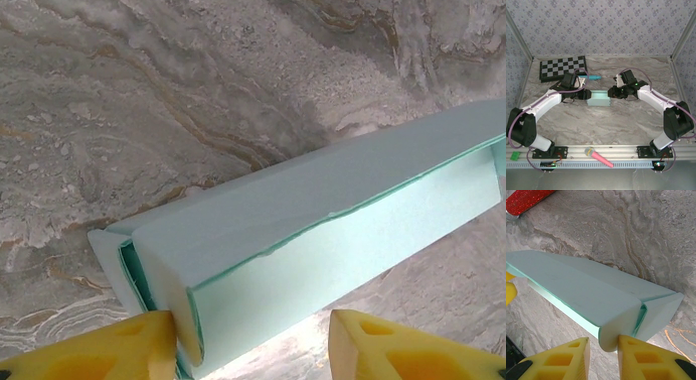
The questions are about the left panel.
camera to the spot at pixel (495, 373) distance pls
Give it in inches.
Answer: About 2.5 inches from the camera.
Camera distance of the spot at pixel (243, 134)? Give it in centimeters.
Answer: Approximately 23.2 centimeters.
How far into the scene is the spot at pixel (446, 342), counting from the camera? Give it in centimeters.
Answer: I'd estimate 7.3 centimeters.
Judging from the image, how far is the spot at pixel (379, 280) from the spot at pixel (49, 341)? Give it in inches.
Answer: Around 8.0 inches, point to point.
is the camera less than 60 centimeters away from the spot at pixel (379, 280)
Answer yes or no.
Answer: Yes
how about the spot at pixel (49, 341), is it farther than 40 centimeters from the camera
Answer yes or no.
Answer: No
